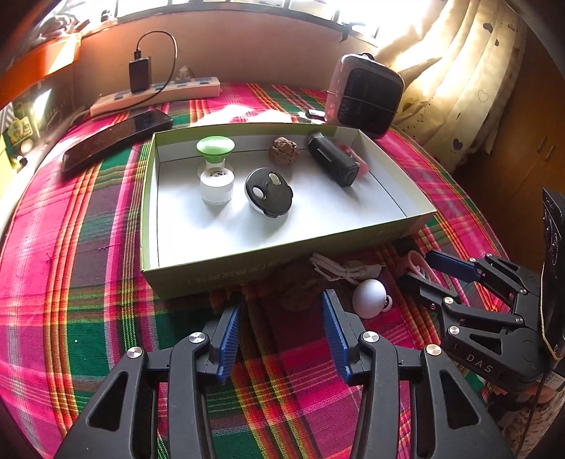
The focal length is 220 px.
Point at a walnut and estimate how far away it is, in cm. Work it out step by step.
Pixel: (283, 150)
Endpoints: (271, 146), (296, 158)
Size in pixels = √((296 - 271)² + (158 - 146)²) = 28 px
Actual size ≈ 2.6 cm
Depth = focal length × actual size / size in pixels = 220 × 2.6 / 28 = 20.4 cm
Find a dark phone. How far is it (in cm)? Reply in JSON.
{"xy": [117, 138], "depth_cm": 18.5}
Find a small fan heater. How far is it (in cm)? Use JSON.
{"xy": [363, 95], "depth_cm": 25.0}
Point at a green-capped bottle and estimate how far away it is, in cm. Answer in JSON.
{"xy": [216, 149], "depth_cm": 16.0}
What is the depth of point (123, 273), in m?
0.12
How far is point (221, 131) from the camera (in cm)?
18.6
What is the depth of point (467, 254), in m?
0.21
